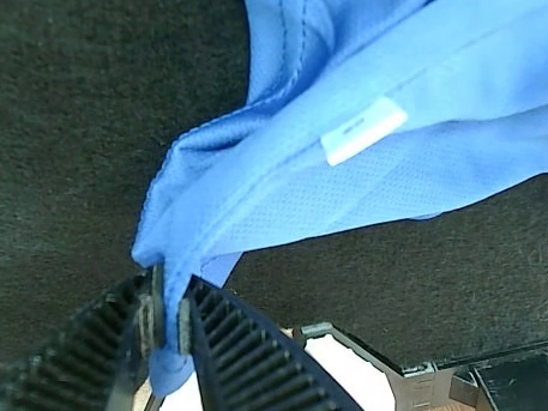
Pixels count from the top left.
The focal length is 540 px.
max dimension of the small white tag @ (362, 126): 0.022 m
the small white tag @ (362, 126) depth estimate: 0.138 m
